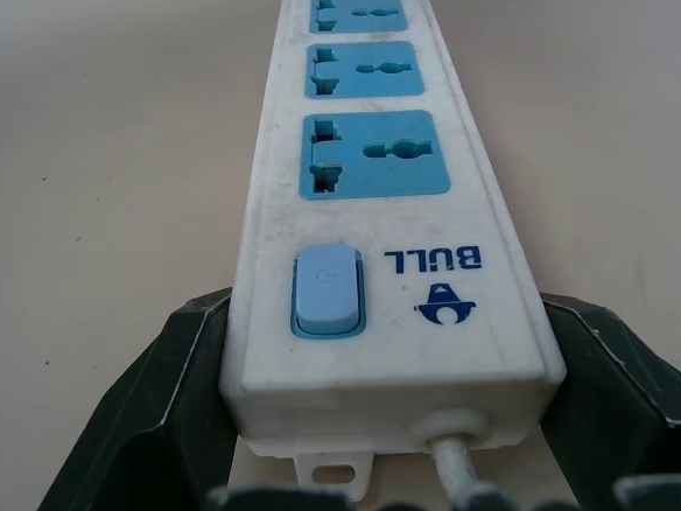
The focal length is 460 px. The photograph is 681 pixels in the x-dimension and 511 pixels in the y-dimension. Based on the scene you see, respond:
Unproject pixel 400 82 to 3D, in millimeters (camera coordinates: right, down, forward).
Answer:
(16, -46, 123)

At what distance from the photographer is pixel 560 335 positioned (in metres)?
0.076

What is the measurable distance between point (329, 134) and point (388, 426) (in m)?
0.071

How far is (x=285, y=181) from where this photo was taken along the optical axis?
0.099 m

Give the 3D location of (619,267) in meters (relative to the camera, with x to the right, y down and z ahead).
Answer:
(0.077, 0.003, 0.125)

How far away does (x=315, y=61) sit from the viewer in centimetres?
13.4

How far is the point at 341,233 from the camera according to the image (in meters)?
0.088

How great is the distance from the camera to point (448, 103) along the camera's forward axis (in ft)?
0.383

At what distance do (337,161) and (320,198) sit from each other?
12 mm

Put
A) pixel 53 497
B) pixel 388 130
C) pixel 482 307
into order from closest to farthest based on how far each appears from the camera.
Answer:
pixel 53 497 < pixel 482 307 < pixel 388 130

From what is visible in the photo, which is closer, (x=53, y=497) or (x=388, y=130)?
(x=53, y=497)

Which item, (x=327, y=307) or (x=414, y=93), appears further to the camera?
(x=414, y=93)

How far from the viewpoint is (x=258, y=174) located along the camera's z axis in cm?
10.3

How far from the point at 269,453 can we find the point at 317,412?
0.018 meters

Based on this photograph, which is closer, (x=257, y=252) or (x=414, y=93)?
(x=257, y=252)

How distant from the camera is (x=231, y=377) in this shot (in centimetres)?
7.1

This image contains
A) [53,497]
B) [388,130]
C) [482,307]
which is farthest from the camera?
[388,130]

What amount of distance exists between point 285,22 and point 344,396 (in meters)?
0.130

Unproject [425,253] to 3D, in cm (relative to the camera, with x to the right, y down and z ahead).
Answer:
(1.5, 0.0, 8.4)

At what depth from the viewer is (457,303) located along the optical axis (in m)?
0.077

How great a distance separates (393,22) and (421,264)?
0.101 m

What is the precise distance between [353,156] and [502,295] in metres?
0.045

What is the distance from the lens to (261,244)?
87mm
